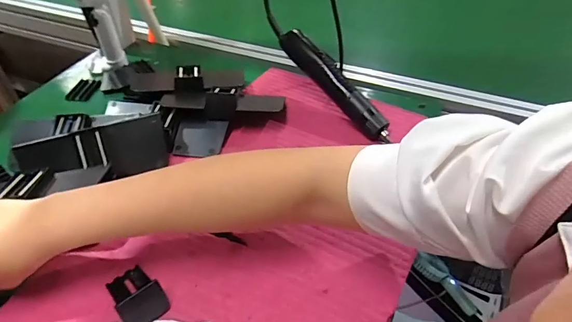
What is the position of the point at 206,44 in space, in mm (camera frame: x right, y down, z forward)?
(-147, -215, 737)

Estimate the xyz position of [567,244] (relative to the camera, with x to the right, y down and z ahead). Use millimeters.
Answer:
(146, 43, 208)

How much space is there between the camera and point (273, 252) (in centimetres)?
40.3

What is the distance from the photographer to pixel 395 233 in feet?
0.993

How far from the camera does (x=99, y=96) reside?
611 mm

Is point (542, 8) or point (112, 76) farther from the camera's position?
point (542, 8)

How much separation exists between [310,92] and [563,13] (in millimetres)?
1322

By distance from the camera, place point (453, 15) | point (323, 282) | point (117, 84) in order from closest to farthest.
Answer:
point (323, 282), point (117, 84), point (453, 15)

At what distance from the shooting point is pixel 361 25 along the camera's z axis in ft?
4.533

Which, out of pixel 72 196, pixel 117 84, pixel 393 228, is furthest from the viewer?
pixel 117 84

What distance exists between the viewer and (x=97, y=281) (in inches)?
14.96

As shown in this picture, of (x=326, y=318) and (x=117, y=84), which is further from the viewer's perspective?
(x=117, y=84)

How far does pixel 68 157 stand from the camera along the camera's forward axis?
45.3 centimetres

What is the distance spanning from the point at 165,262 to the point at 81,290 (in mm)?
78

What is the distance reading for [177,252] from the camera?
0.401m

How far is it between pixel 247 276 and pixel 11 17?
0.896 meters

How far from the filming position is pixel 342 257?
396 millimetres

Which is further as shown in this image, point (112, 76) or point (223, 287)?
point (112, 76)

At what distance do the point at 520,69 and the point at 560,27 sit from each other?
0.190 metres

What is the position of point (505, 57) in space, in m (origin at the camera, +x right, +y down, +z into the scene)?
(0.841, -0.397, 1.534)

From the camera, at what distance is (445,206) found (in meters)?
0.266

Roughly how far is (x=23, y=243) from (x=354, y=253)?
292 mm

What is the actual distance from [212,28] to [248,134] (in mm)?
1141
